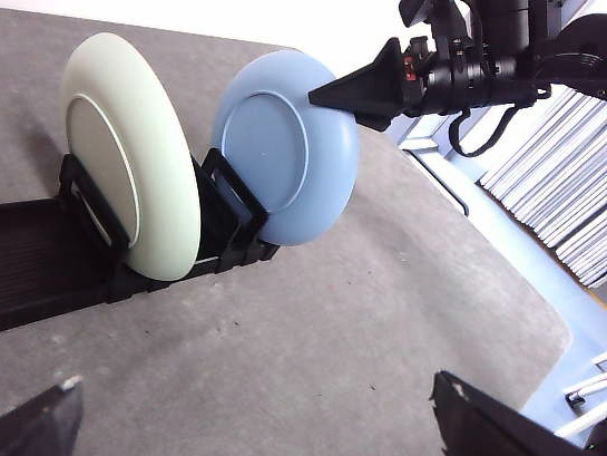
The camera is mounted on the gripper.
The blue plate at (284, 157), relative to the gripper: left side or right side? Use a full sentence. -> To bring the tool in line with the blue plate at (284, 157), nudge it right.
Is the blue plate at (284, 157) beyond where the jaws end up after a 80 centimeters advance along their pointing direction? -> No.
